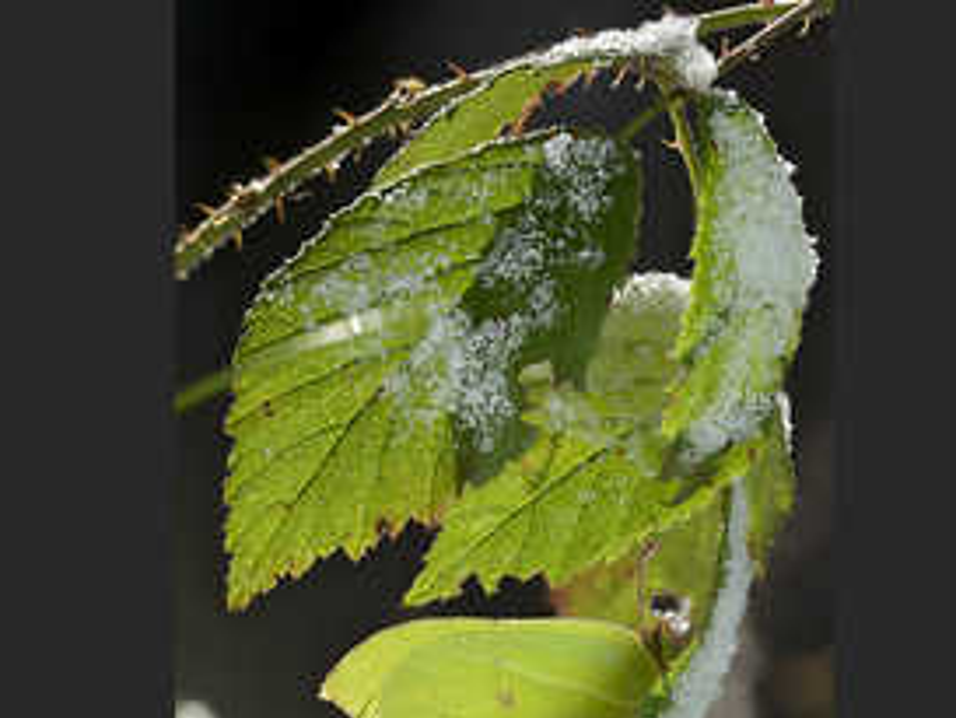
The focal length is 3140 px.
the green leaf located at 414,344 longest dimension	5.7 centimeters.
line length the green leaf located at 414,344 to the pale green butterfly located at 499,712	4.0 centimeters.
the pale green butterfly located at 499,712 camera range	31.2 centimeters.
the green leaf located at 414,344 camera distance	29.6 centimeters.
